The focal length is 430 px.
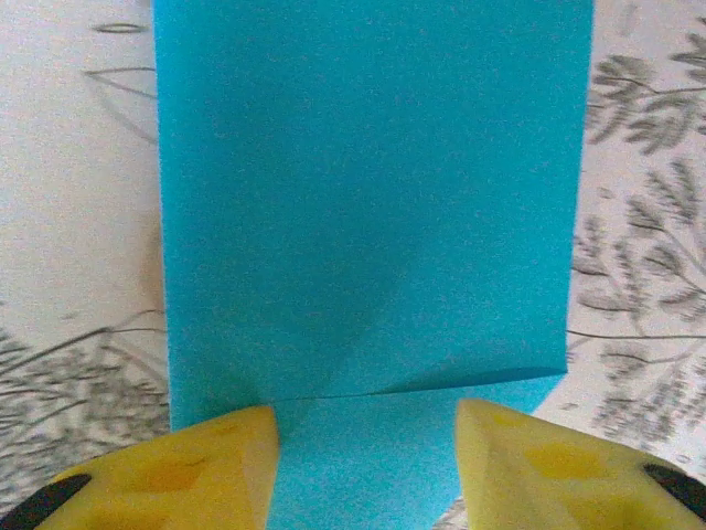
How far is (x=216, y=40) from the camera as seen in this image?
0.078 metres

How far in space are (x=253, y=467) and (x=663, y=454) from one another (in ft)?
0.449

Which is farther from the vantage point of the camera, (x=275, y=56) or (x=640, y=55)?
(x=640, y=55)

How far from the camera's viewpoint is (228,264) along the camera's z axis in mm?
85

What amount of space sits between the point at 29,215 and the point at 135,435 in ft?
0.151

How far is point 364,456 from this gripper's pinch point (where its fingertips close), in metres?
0.013

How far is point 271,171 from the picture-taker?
0.085 m

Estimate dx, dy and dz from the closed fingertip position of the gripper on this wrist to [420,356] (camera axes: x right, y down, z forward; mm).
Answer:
(13, -13, 8)

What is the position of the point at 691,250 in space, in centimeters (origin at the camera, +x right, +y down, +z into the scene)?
(10.1, -0.5, 12.9)

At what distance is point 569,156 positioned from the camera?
107 mm

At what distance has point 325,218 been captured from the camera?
3.54 inches

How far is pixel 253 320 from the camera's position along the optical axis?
0.088 m

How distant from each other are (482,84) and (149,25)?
0.068 metres

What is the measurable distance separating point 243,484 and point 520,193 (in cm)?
8.6

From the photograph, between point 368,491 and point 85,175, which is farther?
point 368,491

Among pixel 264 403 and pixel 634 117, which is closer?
pixel 264 403

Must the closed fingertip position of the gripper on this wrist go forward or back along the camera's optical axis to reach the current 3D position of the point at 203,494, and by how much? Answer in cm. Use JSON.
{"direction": "back", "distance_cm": 3.4}

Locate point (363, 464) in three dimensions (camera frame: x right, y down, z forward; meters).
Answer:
(0.002, 0.047, 0.102)

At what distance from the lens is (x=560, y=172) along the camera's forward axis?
107 mm

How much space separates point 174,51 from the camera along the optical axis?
7.7cm

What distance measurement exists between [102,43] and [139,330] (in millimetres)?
52

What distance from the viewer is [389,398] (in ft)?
0.331

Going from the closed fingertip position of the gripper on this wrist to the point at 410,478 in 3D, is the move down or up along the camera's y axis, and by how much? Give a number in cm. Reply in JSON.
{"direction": "down", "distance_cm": 1.9}

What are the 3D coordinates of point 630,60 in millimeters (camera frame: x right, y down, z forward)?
(71, -53, 110)

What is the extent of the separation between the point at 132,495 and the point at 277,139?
2.52 inches
